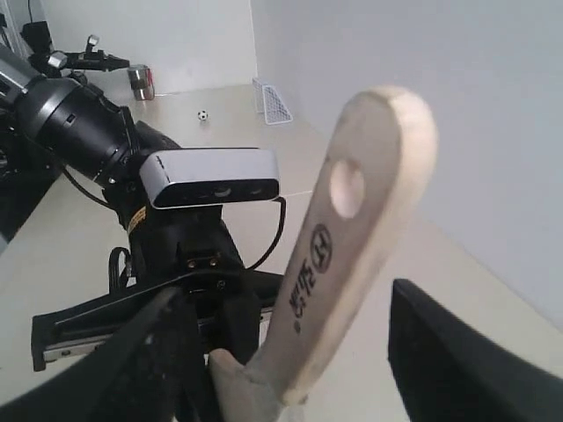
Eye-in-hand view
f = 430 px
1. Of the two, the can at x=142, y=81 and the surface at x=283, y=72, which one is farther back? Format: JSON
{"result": "can at x=142, y=81"}
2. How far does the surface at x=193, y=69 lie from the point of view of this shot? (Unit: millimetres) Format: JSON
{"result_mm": 2004}
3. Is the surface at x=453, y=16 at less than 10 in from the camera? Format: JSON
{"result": false}
